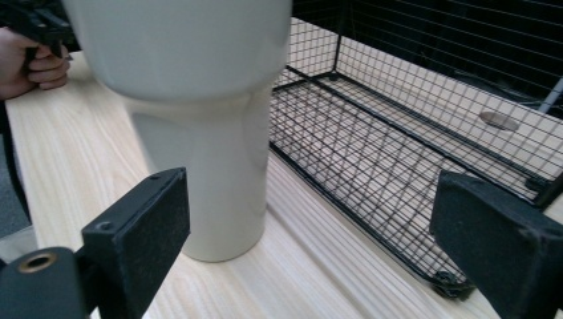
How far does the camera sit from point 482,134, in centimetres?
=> It's roughly 36.5 cm from the lens.
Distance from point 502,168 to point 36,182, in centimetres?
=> Estimated: 47.9 cm.
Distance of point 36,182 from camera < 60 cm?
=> yes
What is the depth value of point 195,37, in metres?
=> 0.104 m.
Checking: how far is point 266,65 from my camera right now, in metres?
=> That's 0.127 m.
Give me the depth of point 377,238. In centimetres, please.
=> Estimated at 23.4 cm.
